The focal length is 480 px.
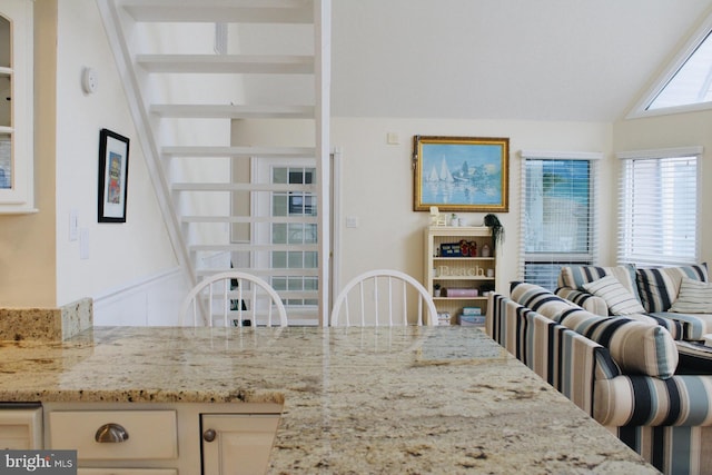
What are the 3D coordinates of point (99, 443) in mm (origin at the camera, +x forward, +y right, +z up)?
(1190, -631, -507)

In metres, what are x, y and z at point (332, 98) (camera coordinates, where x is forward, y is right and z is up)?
(4.92, -0.24, 1.42)

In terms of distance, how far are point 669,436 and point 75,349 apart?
2237mm

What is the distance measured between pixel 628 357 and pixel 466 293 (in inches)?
121

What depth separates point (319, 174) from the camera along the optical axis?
2414 millimetres

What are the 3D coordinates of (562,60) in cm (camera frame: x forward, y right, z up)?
(462, 197, 169)

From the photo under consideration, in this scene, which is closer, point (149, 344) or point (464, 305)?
point (149, 344)

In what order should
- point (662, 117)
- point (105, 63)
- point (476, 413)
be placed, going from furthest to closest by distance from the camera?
1. point (662, 117)
2. point (105, 63)
3. point (476, 413)

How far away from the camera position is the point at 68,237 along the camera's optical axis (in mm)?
1686

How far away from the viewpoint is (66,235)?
1.67 metres

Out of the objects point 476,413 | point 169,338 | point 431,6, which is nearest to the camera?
point 476,413

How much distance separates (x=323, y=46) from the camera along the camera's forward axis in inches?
82.0

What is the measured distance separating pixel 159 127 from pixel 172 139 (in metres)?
0.23

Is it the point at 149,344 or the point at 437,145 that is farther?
the point at 437,145

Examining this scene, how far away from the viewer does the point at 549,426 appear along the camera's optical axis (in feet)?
3.18

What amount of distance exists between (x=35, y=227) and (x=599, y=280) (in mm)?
4202

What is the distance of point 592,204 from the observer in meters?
5.36

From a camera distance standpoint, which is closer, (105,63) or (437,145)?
(105,63)

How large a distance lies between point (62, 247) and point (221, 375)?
0.82 m

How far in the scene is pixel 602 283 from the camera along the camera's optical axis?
4.24 m

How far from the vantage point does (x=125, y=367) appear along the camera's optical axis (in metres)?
1.34

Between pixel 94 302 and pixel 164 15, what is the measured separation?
126 centimetres

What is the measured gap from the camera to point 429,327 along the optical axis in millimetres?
1875
